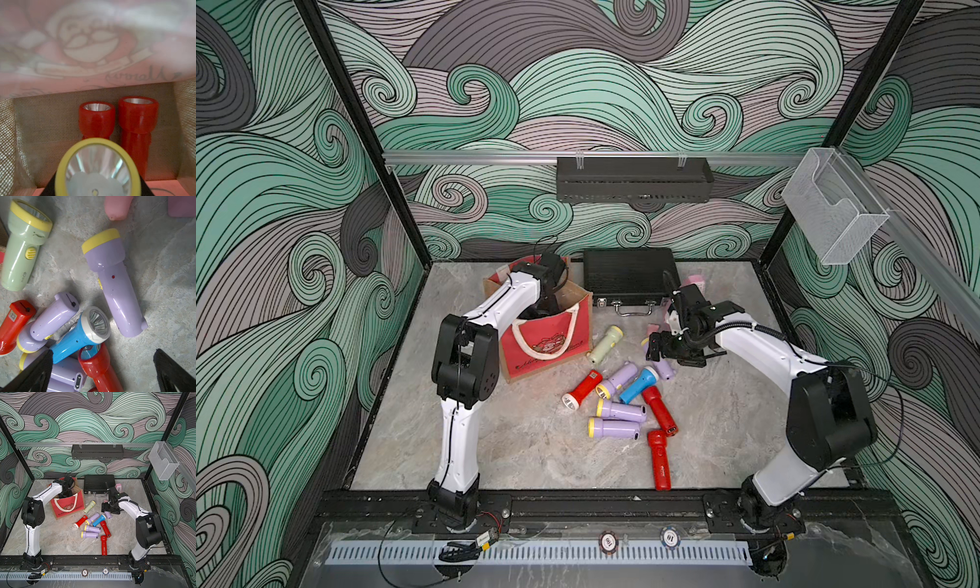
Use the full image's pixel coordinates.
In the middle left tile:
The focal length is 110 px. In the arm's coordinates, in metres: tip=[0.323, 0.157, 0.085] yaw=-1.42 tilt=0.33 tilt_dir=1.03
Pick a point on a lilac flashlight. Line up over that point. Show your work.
Lilac flashlight: pixel (112, 284)
Where the gripper would land: (112, 322)
Gap right in the picture ≈ -0.001 m
Gap up in the picture ≈ 0.050 m
Picture right, in the arm's axes = (cos(yaw), sin(yaw)) = (cos(-1.42), sin(-1.42)) = (0.150, -0.989)
Picture up, in the arm's axes = (-sin(yaw), cos(yaw)) = (0.989, 0.150)
Move = gap right × picture right + gap up × picture up = -0.001 × (0.150, -0.989) + 0.050 × (0.989, 0.150) = (0.049, 0.008) m
New position = tip + move = (0.323, 0.157) + (0.049, 0.008) = (0.372, 0.165) m
Distance to move = √(0.049² + 0.008²) = 0.050 m
Lined up already (within 0.02 m)? 0.050 ≥ 0.02, so no
